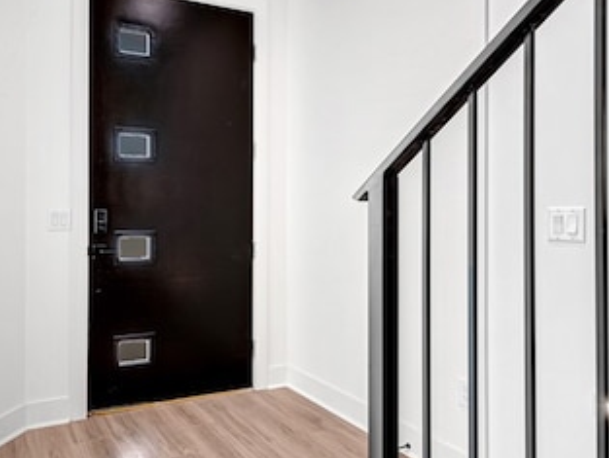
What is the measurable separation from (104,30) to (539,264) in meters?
2.19

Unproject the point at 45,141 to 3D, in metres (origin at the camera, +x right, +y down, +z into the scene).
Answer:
(-1.25, -0.42, 2.55)

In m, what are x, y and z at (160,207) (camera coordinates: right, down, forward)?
(-0.78, -0.12, 2.95)

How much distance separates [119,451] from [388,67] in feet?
6.77

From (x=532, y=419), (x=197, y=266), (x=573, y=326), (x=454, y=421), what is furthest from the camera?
(x=197, y=266)

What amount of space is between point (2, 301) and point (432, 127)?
205 cm

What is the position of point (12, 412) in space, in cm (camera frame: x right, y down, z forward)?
(-133, 84, 243)

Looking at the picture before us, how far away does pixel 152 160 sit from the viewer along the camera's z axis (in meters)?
2.91

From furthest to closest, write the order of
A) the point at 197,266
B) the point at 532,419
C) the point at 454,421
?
the point at 197,266, the point at 454,421, the point at 532,419

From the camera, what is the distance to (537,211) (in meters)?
2.05

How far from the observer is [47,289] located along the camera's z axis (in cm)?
259

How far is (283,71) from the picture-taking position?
11.0 ft

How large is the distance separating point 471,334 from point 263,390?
2.34 meters

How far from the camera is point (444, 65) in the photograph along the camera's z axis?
7.80 ft

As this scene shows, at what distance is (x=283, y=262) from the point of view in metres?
3.39

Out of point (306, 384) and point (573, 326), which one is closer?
point (573, 326)

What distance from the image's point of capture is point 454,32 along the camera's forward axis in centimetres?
234

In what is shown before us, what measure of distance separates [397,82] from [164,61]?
3.98ft

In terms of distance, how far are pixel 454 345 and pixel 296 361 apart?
3.80 feet

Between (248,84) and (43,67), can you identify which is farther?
(248,84)

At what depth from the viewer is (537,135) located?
205cm

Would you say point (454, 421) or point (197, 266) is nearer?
point (454, 421)

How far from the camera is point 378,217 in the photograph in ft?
4.11
